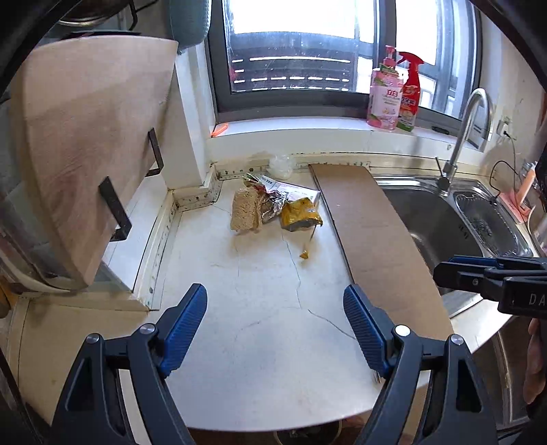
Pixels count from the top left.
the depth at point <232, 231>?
41.3 centimeters
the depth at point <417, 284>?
29.6 centimeters
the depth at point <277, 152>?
53.2 centimeters
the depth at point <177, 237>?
40.8 centimeters
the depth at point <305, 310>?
29.6 centimeters
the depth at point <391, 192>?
53.0 centimeters
